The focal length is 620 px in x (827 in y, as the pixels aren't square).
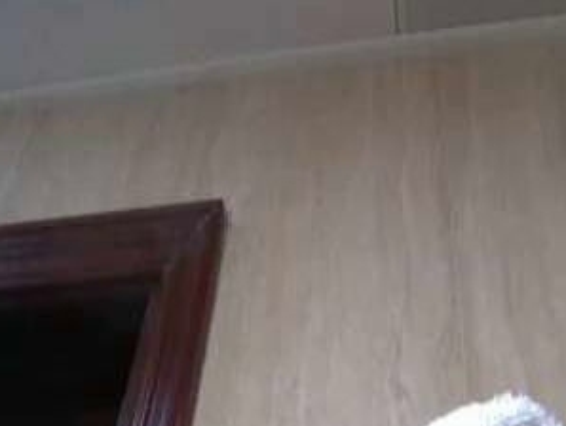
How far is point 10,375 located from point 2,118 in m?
0.25

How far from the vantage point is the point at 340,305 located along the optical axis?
1.504 feet

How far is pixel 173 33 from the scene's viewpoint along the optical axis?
0.66 m

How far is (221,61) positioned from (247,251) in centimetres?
20.8

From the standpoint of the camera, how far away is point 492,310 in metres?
0.42

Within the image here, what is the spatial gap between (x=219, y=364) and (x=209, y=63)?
0.962ft

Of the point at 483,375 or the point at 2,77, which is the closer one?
the point at 483,375

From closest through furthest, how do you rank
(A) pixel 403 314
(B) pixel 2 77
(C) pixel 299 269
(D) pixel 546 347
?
(D) pixel 546 347, (A) pixel 403 314, (C) pixel 299 269, (B) pixel 2 77

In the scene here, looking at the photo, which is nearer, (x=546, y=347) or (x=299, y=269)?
(x=546, y=347)

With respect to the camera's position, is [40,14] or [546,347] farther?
[40,14]

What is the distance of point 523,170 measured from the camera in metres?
0.49

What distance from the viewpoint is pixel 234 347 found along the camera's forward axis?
18.03 inches

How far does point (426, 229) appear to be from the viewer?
0.48 m

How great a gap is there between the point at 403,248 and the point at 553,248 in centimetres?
11.5

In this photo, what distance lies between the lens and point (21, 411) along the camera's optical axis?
0.55 m

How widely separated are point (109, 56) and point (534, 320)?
47.6 centimetres

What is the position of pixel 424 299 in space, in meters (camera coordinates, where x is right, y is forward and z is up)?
(0.103, 0.442, -0.047)

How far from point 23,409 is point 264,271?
226mm

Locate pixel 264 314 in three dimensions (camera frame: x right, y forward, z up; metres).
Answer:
(-0.014, 0.470, -0.058)

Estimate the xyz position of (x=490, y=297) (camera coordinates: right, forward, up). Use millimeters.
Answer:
(149, 428, -45)

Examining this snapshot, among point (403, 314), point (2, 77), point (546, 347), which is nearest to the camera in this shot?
point (546, 347)

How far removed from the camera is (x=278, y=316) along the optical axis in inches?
18.32

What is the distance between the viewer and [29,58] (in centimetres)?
69.8
